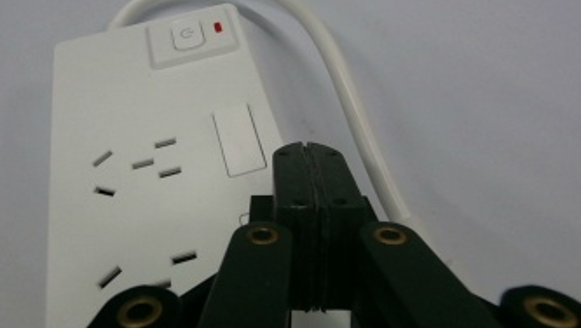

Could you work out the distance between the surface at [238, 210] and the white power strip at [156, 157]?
3.7 cm
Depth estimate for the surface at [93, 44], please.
16.3 cm
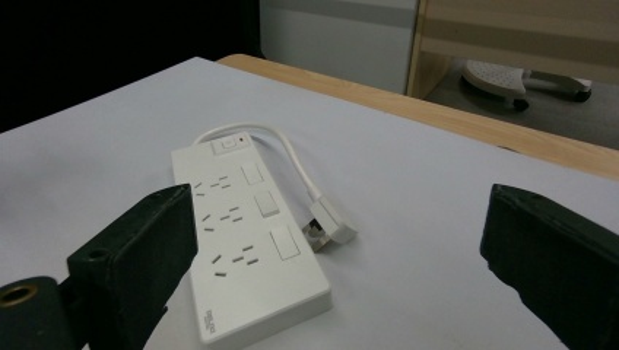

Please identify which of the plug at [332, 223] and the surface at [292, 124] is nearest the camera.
The plug at [332, 223]
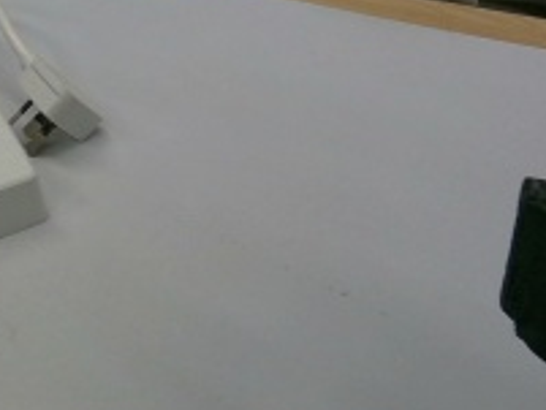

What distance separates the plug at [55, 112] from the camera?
25.5 cm
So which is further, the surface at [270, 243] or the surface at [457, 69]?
The surface at [457, 69]
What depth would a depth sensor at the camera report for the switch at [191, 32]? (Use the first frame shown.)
16.1 cm
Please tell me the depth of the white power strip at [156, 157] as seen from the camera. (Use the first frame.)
13.4 cm
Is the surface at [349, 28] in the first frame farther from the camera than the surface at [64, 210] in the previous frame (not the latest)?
No
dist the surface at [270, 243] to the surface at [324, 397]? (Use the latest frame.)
6.8 cm
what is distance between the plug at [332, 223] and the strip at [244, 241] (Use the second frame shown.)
6.7 cm
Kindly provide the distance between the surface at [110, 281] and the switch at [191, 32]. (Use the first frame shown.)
10.5 cm
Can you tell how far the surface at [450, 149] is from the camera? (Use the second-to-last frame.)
35.1 cm
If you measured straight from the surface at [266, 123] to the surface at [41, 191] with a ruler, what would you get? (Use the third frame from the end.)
10.1 cm
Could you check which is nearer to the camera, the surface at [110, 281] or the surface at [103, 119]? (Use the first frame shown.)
The surface at [110, 281]
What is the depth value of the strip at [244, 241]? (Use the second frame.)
23.8 cm
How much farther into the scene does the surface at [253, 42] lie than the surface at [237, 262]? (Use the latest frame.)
14.1 cm
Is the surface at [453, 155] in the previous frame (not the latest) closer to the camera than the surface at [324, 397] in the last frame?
No
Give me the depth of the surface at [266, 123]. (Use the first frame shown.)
14.0 cm
